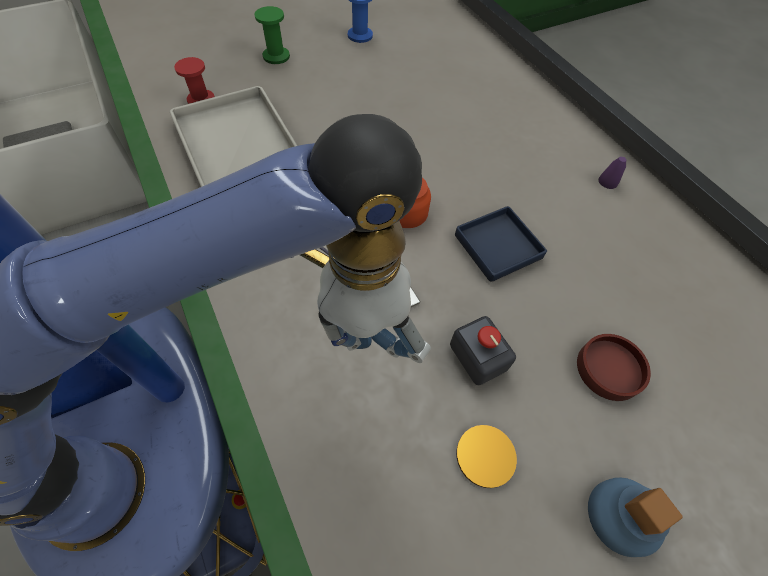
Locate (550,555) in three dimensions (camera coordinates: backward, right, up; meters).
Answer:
(-0.615, 0.229, -0.368)

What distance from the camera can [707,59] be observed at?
9.214 ft

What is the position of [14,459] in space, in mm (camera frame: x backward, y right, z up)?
(-427, -353, -164)

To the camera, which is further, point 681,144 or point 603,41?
point 603,41

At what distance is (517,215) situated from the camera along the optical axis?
937 mm

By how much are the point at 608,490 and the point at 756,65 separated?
3397 mm

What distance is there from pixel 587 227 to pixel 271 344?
0.673 metres

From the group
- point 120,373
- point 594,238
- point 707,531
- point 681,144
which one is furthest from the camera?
point 681,144

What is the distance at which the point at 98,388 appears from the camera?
0.803 metres

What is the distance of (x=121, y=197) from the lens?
1938mm

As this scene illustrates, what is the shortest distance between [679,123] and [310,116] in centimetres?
232.9

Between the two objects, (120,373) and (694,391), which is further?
(120,373)

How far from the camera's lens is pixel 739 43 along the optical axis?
292.2 cm

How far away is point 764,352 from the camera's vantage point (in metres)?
0.791

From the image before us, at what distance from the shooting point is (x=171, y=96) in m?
1.097

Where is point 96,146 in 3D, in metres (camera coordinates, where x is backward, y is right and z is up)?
(-1.717, -1.104, 0.543)

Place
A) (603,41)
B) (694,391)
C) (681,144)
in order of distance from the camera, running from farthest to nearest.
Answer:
(603,41)
(681,144)
(694,391)

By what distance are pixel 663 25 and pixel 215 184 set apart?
148.59 inches

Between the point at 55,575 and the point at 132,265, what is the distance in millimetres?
684

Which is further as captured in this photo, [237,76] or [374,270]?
[237,76]

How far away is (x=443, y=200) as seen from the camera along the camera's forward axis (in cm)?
95.1

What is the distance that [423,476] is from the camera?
0.661m

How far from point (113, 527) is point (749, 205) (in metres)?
2.738
